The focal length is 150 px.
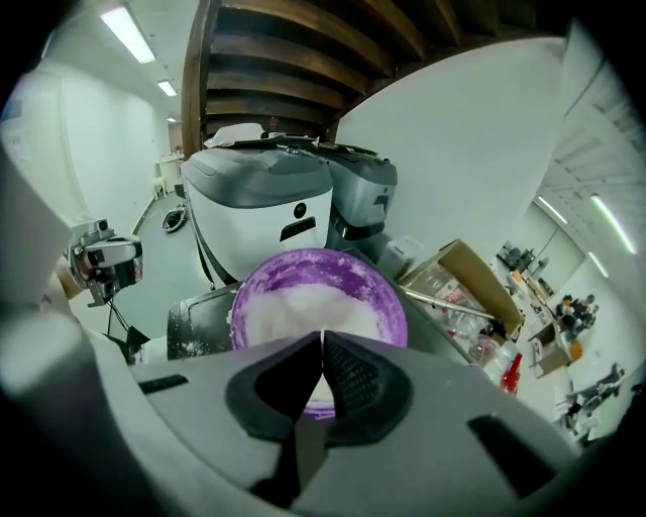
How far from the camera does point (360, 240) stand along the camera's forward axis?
107.1 cm

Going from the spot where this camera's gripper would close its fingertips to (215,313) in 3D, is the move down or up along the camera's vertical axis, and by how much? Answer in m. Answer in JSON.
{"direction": "down", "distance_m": 0.060}

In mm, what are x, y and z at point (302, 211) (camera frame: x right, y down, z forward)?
(-65, -144, 483)

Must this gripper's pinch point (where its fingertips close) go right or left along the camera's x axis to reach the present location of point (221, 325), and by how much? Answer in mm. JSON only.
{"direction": "left", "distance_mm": 180}

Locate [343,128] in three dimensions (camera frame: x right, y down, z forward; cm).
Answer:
(21.4, -127.3, 125.7)

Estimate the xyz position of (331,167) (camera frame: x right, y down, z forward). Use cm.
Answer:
(5.4, -52.0, 81.8)

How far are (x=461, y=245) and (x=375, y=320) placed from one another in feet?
2.154

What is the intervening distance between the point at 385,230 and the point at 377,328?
4.194ft

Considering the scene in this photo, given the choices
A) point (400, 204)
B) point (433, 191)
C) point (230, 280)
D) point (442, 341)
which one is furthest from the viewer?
point (400, 204)

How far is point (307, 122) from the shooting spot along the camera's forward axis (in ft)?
4.194

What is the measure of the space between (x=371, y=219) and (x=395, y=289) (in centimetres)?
71.7

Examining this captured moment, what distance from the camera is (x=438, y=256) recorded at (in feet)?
1.790

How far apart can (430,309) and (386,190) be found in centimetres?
73.9

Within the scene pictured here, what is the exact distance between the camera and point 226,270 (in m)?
0.470

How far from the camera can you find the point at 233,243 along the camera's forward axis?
0.403 m

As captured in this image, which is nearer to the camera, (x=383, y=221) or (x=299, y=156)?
(x=299, y=156)

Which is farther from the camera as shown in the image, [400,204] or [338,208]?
[400,204]

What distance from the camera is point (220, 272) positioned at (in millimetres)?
490

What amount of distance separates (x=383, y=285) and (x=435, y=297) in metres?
0.504

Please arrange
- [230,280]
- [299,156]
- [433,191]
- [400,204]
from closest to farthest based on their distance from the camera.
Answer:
1. [299,156]
2. [230,280]
3. [433,191]
4. [400,204]

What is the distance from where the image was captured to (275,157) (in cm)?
35.1

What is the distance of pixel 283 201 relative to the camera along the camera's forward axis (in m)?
0.407

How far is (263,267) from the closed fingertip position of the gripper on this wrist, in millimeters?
87

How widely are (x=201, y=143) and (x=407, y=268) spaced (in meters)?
1.821

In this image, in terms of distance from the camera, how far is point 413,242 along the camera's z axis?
0.926 metres

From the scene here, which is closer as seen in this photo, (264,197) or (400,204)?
(264,197)

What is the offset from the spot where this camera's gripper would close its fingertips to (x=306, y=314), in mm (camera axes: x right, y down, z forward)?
(-15, 27, 91)
